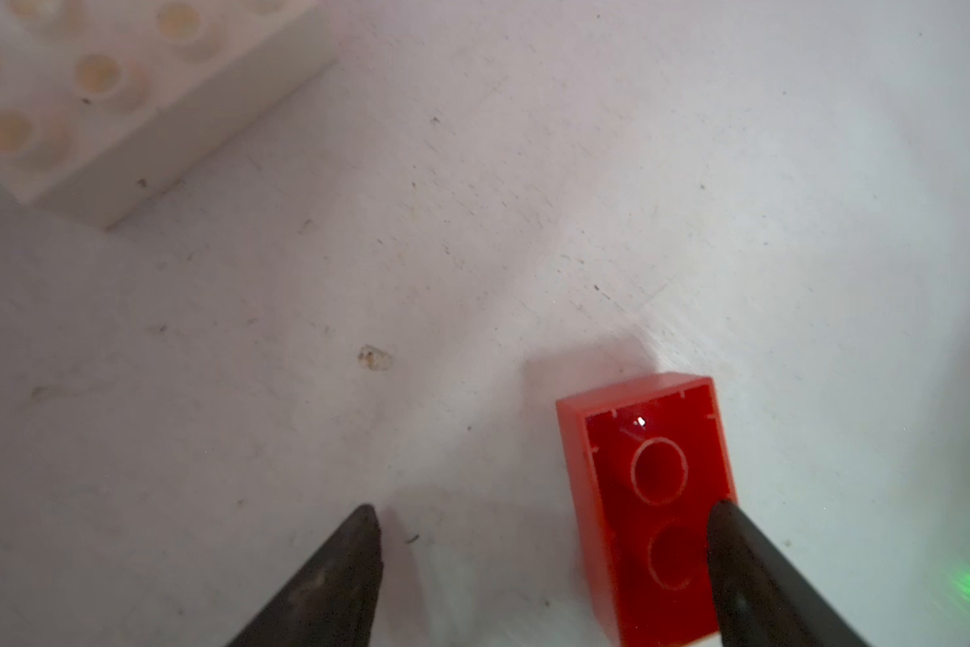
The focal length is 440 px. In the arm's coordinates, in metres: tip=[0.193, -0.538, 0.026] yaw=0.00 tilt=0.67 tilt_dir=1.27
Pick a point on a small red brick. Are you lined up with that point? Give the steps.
Small red brick: pixel (647, 511)
Spot straight below the gripper: (522, 517)
Error right in the image ≈ 0.022 m
Error up in the image ≈ 0.006 m
Image right, in the arm's axes = (cos(yaw), sin(yaw)) = (cos(0.00), sin(0.00)) = (1.000, 0.000)
Image up, in the arm's axes = (-sin(yaw), cos(yaw)) = (0.000, 1.000)
Move = error right × image right + error up × image up = 0.022 × (1.000, 0.000) + 0.006 × (0.000, 1.000) = (0.022, 0.006) m
Target = tip + move = (0.193, -0.538) + (0.022, 0.006) = (0.215, -0.532) m
Length of the move = √(0.022² + 0.006²) = 0.023 m
Lined up (within 0.02 m)? 0.023 ≥ 0.02, so no
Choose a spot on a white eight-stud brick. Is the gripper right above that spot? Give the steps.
White eight-stud brick: pixel (109, 75)
Spot straight below the gripper: (522, 517)
Error right in the image ≈ -0.083 m
Error up in the image ≈ 0.084 m
Image right, in the arm's axes = (cos(yaw), sin(yaw)) = (cos(0.00), sin(0.00)) = (1.000, 0.000)
Image up, in the arm's axes = (-sin(yaw), cos(yaw)) = (0.000, 1.000)
Move = error right × image right + error up × image up = -0.083 × (1.000, 0.000) + 0.084 × (0.000, 1.000) = (-0.083, 0.084) m
Target = tip + move = (0.193, -0.538) + (-0.083, 0.084) = (0.110, -0.454) m
Length of the move = √((-0.083)² + 0.084²) = 0.118 m
Lined up (within 0.02 m)? 0.118 ≥ 0.02, so no
